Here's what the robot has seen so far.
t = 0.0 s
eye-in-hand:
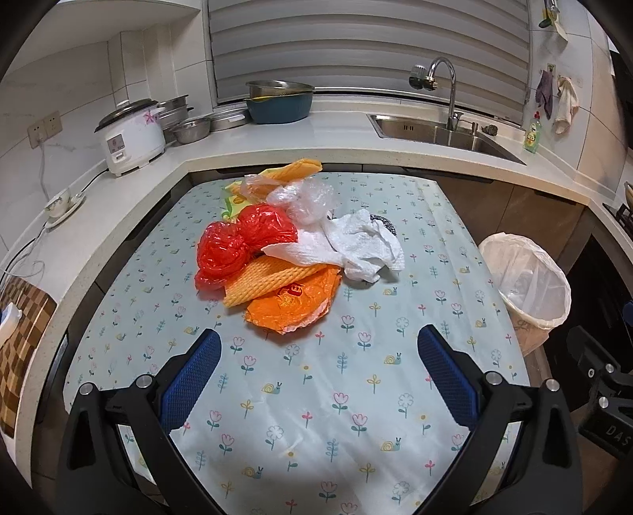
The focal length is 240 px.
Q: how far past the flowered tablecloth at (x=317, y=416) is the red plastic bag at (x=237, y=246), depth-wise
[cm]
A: approximately 8.9 centimetres
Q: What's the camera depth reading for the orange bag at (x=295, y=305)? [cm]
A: approximately 28.5 centimetres
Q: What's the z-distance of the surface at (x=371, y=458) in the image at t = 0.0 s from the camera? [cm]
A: approximately 16.8 centimetres
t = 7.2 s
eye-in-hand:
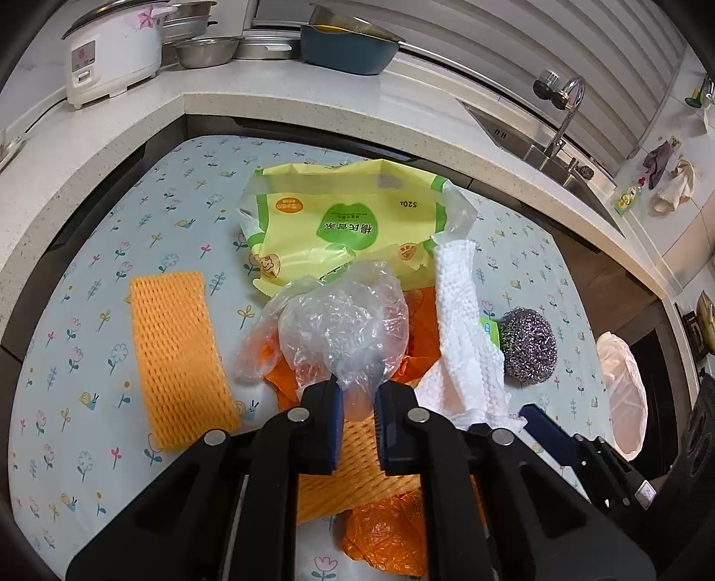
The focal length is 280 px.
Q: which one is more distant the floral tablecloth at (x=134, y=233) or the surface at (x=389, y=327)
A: the floral tablecloth at (x=134, y=233)
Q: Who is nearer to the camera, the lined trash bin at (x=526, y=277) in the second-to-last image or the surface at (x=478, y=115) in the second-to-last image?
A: the lined trash bin at (x=526, y=277) in the second-to-last image
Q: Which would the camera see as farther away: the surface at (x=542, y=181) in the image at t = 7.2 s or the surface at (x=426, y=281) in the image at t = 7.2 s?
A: the surface at (x=542, y=181) in the image at t = 7.2 s
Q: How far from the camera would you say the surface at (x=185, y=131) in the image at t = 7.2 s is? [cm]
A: approximately 34.5 centimetres
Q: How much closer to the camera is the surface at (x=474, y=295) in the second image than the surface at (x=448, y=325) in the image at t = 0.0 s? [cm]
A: 9.5 centimetres
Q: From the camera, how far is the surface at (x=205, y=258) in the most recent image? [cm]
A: approximately 22.1 centimetres
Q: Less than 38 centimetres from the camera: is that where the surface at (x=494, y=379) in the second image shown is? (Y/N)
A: Y
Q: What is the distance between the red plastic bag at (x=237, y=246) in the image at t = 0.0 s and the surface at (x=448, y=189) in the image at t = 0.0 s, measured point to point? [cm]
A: approximately 60.3 centimetres
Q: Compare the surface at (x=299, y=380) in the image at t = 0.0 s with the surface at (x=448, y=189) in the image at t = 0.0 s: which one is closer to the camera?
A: the surface at (x=299, y=380) in the image at t = 0.0 s
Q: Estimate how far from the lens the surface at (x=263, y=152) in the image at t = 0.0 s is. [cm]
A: approximately 57.9 centimetres
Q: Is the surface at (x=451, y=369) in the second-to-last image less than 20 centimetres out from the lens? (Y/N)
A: Y
